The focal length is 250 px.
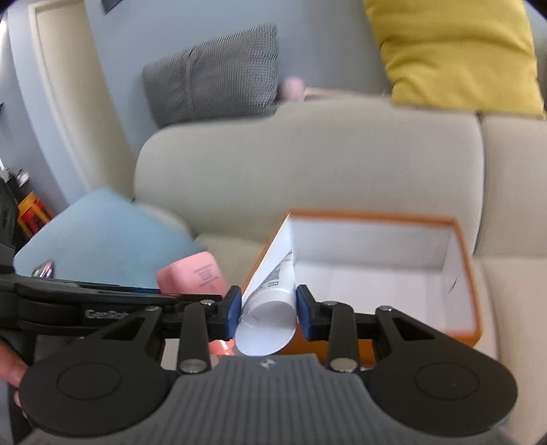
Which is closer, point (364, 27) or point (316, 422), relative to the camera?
point (316, 422)

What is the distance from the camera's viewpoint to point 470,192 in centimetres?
36.7

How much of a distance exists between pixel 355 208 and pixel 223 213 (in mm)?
317

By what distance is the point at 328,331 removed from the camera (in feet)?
0.299

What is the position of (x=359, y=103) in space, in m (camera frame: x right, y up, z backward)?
(0.174, 0.243, -0.430)

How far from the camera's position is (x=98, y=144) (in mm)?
988

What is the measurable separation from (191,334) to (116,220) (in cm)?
55.3

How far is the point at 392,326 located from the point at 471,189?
46.1cm

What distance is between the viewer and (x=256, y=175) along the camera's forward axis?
0.549 m

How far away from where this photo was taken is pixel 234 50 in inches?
18.87

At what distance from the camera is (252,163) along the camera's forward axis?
54.5 centimetres

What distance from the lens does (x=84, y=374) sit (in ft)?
0.138

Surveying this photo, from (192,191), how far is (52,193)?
1048 millimetres

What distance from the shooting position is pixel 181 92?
581 millimetres

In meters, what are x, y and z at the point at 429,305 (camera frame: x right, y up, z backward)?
(0.246, -0.117, -0.324)

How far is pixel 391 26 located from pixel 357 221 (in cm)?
40.6

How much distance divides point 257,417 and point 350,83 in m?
0.619

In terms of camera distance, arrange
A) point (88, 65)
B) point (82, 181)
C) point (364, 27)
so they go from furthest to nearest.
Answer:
point (82, 181), point (88, 65), point (364, 27)

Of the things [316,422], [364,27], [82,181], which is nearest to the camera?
[316,422]

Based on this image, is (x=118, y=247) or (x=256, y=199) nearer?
(x=118, y=247)

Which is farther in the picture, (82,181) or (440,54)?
(82,181)

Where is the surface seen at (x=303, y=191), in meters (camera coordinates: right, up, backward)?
(0.069, 0.077, -0.515)

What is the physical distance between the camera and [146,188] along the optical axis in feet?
2.367
